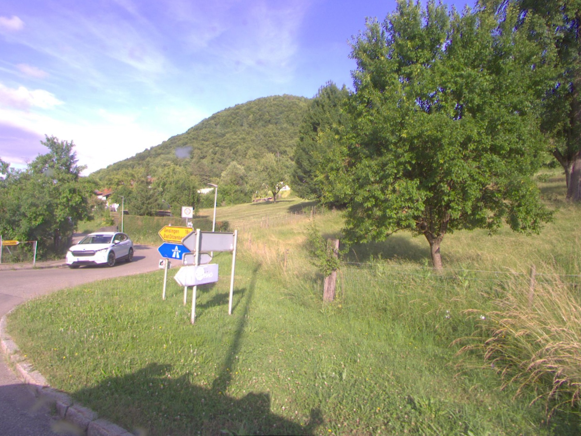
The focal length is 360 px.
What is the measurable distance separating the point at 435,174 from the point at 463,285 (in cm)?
325

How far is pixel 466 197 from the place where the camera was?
10355 millimetres

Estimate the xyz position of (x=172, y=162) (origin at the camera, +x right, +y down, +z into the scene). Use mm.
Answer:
(-21481, -9742, 64053)

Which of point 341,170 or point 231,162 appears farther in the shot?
point 231,162

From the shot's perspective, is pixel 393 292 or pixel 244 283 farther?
pixel 244 283

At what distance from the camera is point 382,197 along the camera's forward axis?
9254 mm

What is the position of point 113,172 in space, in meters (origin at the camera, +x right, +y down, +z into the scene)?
(-30.69, -7.55, 60.27)

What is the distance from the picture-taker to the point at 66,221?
19.5 m

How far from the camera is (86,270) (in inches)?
567

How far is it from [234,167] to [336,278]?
71.6 m

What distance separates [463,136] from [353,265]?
5.81 meters

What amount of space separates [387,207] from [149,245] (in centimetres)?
2604

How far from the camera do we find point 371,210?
10.1 m

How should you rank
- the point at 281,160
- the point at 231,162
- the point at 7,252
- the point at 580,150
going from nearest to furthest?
1. the point at 7,252
2. the point at 580,150
3. the point at 281,160
4. the point at 231,162

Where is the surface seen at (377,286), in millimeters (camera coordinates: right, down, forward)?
(2119, 1607, 8850)

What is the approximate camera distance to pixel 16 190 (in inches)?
693

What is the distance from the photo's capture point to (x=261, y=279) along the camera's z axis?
12.4m

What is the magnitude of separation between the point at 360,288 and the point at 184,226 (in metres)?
23.9

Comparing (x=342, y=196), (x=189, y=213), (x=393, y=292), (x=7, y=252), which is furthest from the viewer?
(x=189, y=213)

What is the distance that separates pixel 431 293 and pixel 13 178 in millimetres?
20164

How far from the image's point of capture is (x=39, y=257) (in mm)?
17568

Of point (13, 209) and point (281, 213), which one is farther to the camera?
point (281, 213)

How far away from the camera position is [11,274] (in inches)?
479
